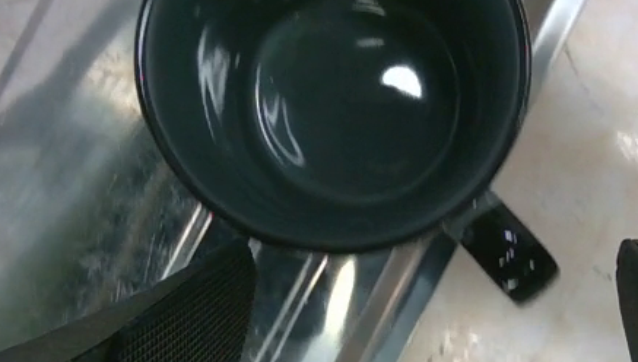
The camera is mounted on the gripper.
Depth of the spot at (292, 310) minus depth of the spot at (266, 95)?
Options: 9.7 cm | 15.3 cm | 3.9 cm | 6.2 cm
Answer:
6.2 cm
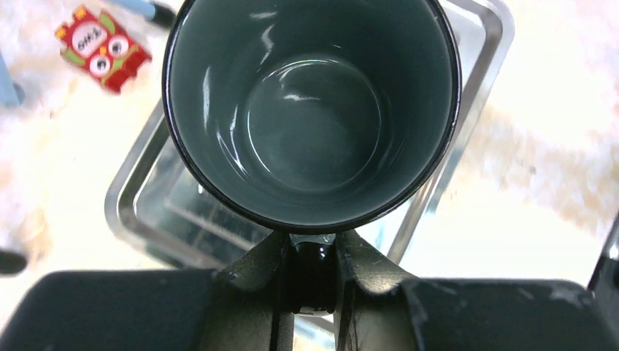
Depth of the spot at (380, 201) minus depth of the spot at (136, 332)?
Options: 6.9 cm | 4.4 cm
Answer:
6.9 cm
